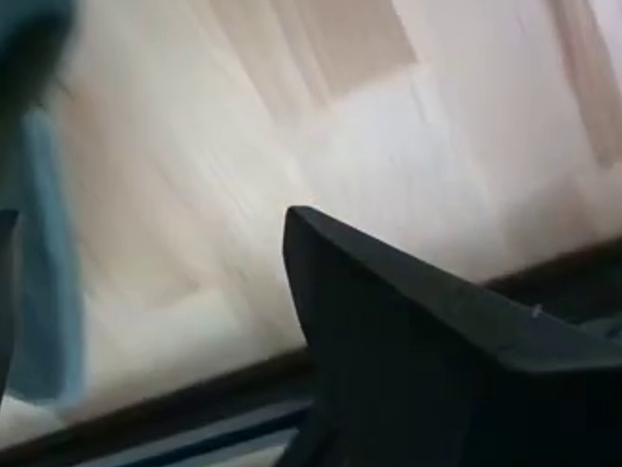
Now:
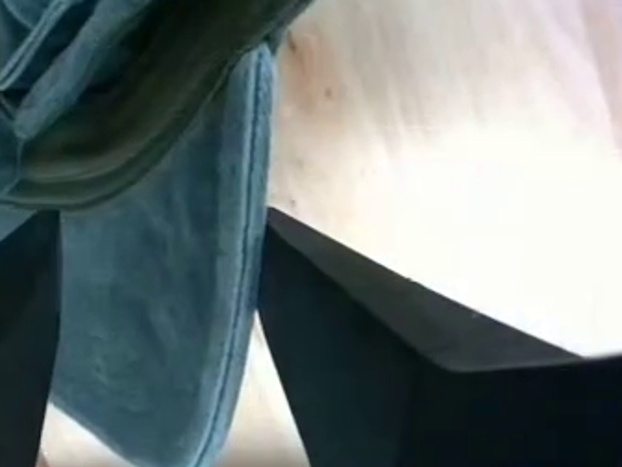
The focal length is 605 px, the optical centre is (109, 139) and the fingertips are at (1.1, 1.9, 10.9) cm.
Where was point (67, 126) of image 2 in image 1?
out of view
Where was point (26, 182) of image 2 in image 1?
out of view
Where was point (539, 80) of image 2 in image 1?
[229, 95]
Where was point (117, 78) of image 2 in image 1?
out of view
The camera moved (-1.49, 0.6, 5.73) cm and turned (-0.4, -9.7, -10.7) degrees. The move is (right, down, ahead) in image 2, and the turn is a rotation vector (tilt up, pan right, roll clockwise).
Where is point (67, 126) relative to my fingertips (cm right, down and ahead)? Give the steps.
In image 1: out of view, so can't triangulate
Depth: about 13.3 cm
Right of the camera = (x - centre x) * depth / focal length = (67 - 109) * 13.3 / 605 = -0.9 cm
Down from the camera = (y - centre y) * depth / focal length = (126 - 139) * 13.3 / 605 = -0.3 cm
Offset = (right, down, depth) - fingertips = (-0.9, -0.3, 13.3) - (1.1, 1.9, 10.9) = (-2.0, -2.2, 2.4) cm
Between the fingers? no
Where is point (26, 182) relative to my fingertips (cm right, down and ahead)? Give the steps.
In image 1: out of view, so can't triangulate
Depth: about 13.7 cm
Right of the camera = (x - centre x) * depth / focal length = (26 - 109) * 13.7 / 605 = -1.9 cm
Down from the camera = (y - centre y) * depth / focal length = (182 - 139) * 13.7 / 605 = 1.0 cm
Offset = (right, down, depth) - fingertips = (-1.9, 1.0, 13.7) - (1.1, 1.9, 10.9) = (-3.0, -0.9, 2.8) cm
Between the fingers? no
